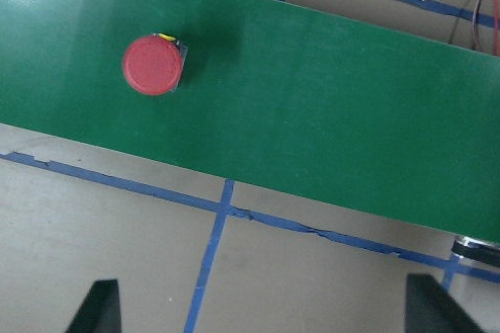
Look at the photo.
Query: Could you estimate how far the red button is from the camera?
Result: 12.3 inches
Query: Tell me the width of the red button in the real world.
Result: 1.5 inches
